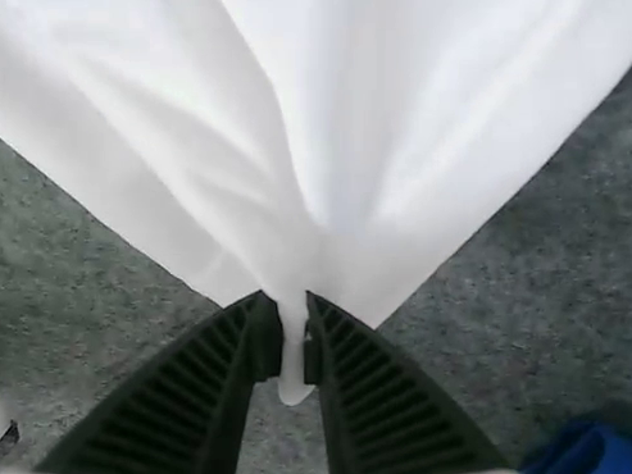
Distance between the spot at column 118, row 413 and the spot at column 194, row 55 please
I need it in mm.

85 mm

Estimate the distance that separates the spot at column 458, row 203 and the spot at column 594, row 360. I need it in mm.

81 mm

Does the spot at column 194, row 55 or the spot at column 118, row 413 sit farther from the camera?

the spot at column 194, row 55

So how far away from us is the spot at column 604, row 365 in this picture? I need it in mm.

183 mm

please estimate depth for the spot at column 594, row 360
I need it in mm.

183 mm

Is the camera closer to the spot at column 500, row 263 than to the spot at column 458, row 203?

no

